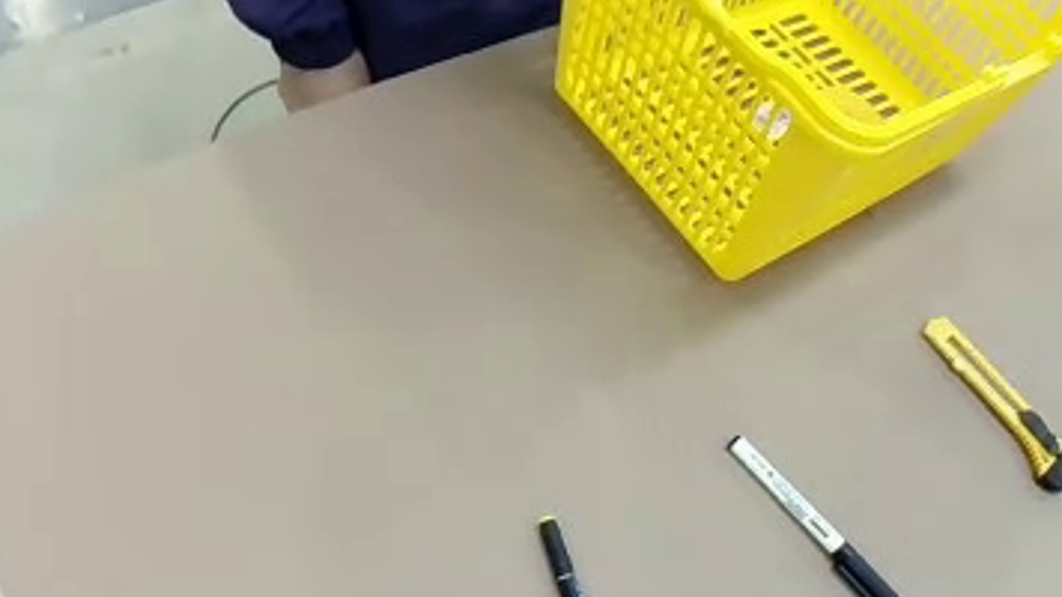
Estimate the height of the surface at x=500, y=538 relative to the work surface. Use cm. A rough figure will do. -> 0 centimeters
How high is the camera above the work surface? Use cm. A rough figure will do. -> 52 centimeters
